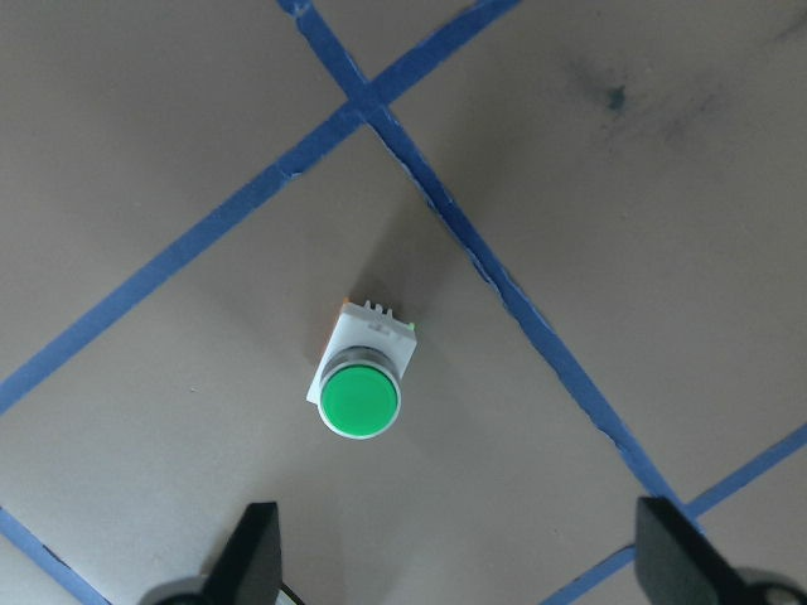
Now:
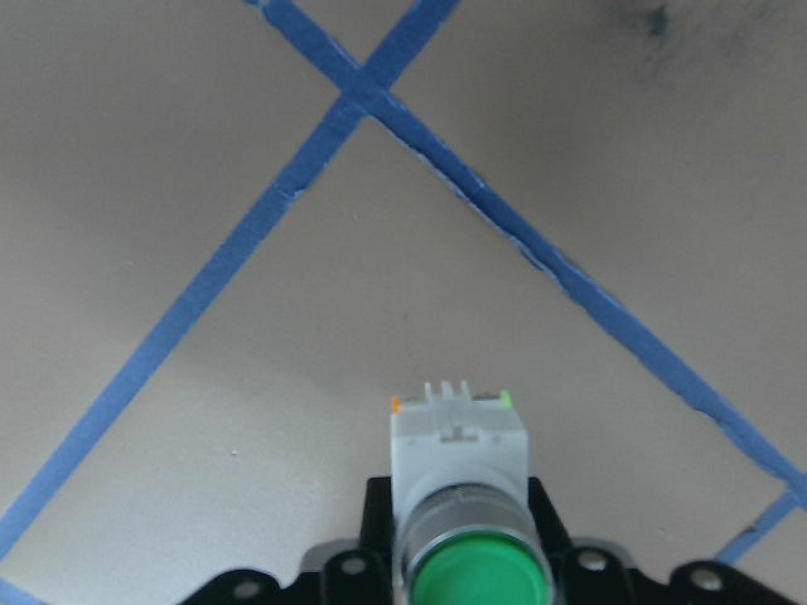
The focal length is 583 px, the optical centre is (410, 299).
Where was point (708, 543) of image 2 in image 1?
[593, 551]
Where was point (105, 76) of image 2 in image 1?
[153, 44]
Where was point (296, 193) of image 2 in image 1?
[293, 175]
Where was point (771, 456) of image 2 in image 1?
[656, 485]
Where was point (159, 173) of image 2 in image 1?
[181, 134]
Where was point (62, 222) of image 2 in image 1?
[87, 158]
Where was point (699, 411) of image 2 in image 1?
[600, 432]
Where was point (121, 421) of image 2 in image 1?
[98, 342]
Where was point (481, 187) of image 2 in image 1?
[449, 202]
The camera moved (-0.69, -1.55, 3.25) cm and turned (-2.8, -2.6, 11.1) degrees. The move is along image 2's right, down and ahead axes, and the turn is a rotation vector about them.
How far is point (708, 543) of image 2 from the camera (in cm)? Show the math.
Same point in image 1: (593, 551)
Lens distortion: small
Corrected for the turn = (593, 551) rotated by (2.8, 2.6, -11.1) degrees = (661, 480)
Disparity in y = 480 - 543 = -63 px
Pixels from centre = 480 - 299 = 181 px
Depth = (focal length × move down - pixels from centre × move ahead) / disparity = (583 × (-1.55) - 181 × 3.25) / (-63) = (-903.65 - 588.25) / (-63) = -1491.9 / (-63) = 23.7 cm
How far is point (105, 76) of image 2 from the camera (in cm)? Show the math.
Same point in image 1: (153, 44)
Lens distortion: small
Corrected for the turn = (153, 44) rotated by (2.8, 2.6, -11.1) degrees = (132, 67)
Disparity in x = 132 - 105 = 27 px
Pixels from centre = 132 - 410 = -278 px
Depth = (focal length × move right - pixels from centre × move ahead) / disparity = (583 × (-0.69) - (-278) × 3.25) / 27 = (-402.27 - (-903.5)) / 27 = 501.23 / 27 = 18.6 cm
